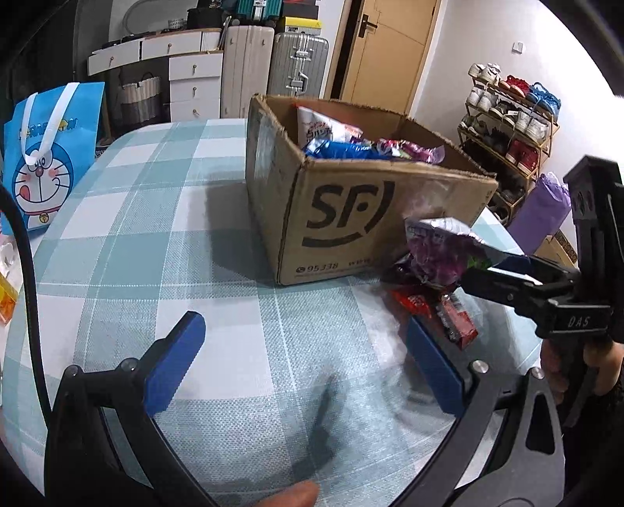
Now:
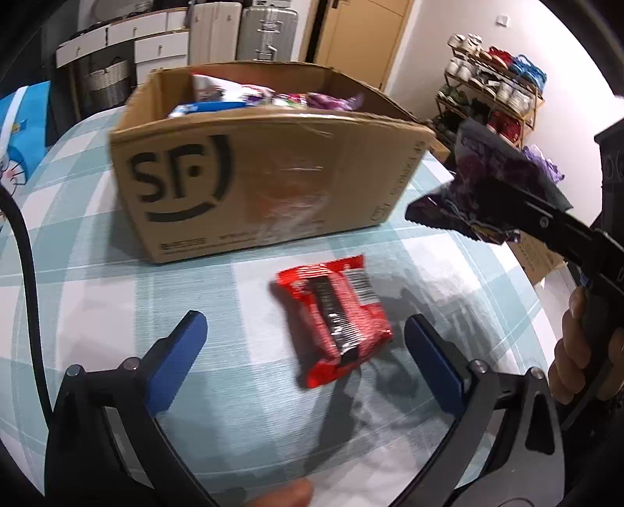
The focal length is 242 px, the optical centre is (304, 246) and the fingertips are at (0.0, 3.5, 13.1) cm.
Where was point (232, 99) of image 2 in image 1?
[337, 137]
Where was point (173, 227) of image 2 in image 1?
[316, 252]
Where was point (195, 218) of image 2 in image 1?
[341, 245]
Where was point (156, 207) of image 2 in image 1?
[317, 233]
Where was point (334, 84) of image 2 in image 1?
[404, 129]
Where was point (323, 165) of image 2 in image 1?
[435, 209]
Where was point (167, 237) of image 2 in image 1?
[306, 261]
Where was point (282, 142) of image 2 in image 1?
[421, 193]
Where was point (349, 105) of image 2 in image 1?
[434, 156]
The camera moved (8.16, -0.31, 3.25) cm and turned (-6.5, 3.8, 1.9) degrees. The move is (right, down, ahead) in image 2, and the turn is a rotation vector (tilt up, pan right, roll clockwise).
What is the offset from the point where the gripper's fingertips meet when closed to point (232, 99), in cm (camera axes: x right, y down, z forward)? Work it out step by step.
In image 1: (337, 137)
Lens distortion: too large to triangulate
Depth by eye ≈ 18.8 cm
Right of the camera ≈ -6.7 cm
Down from the camera ≈ -13.8 cm
Offset = (right, down, depth) - fingertips = (-6.7, -13.8, 18.8) - (0.0, 3.5, 13.1) = (-6.7, -17.3, 5.7) cm
Between the fingers? no
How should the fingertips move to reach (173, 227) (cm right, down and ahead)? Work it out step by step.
In image 1: (316, 252)
Lens distortion: too large to triangulate
Depth by eye ≈ 13.5 cm
Right of the camera ≈ -8.2 cm
Down from the camera ≈ -1.2 cm
Offset = (right, down, depth) - fingertips = (-8.2, -1.2, 13.5) - (0.0, 3.5, 13.1) = (-8.2, -4.7, 0.4) cm
Between the fingers? no
